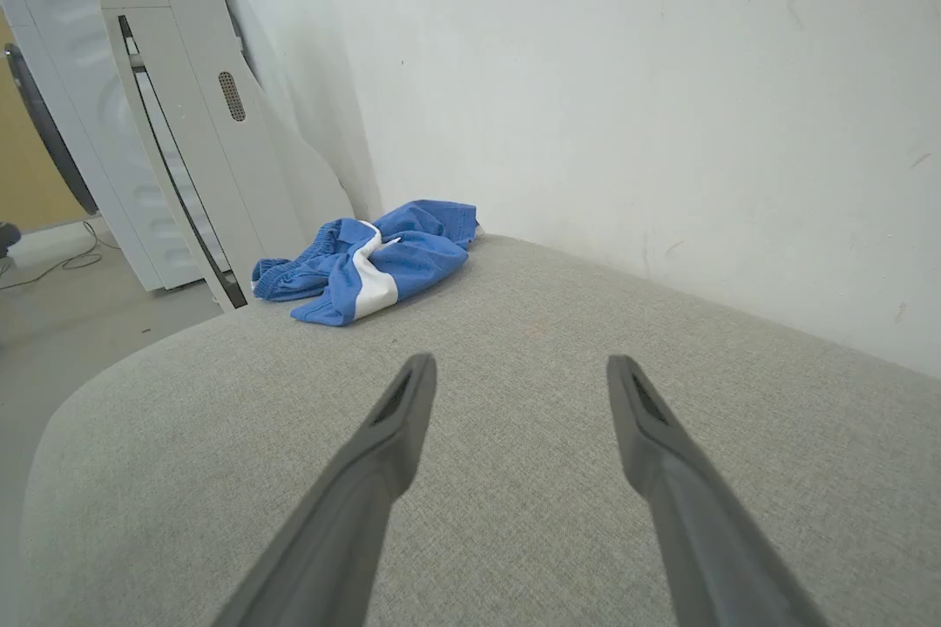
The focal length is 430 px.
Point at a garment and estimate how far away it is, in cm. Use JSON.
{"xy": [370, 264], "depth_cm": 39.4}
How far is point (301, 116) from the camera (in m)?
1.226
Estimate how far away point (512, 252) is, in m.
0.512
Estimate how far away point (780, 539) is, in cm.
17.5
